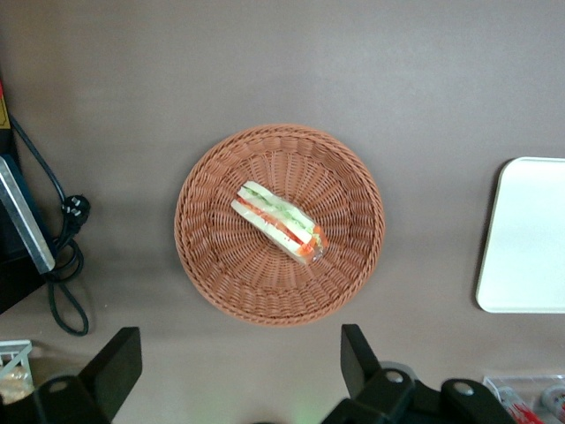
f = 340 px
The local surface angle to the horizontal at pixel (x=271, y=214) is 57°.
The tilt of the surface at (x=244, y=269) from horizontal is 4°.
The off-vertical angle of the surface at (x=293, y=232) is 53°.
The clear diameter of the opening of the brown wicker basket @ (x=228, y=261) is 27.4 cm.
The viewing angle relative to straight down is 14°.
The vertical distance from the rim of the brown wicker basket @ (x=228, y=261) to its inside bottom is 4.2 cm.
